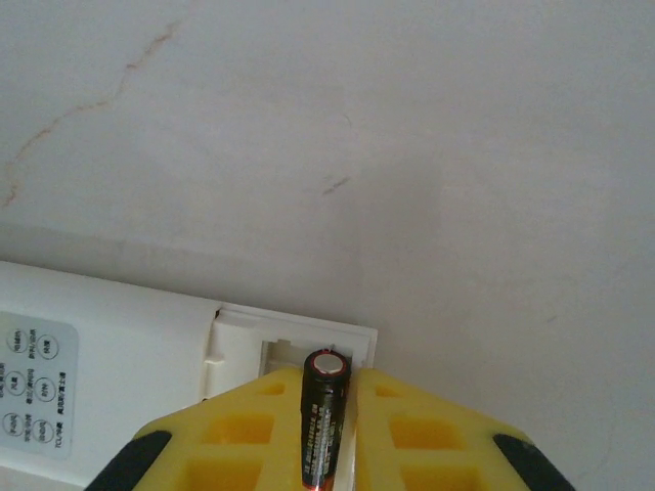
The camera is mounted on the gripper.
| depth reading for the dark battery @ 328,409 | 8.8 centimetres |
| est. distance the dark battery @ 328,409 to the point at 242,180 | 6.1 centimetres |
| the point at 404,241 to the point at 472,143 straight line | 2.9 centimetres |
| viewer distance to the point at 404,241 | 10.2 centimetres |
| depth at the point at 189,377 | 9.4 centimetres |
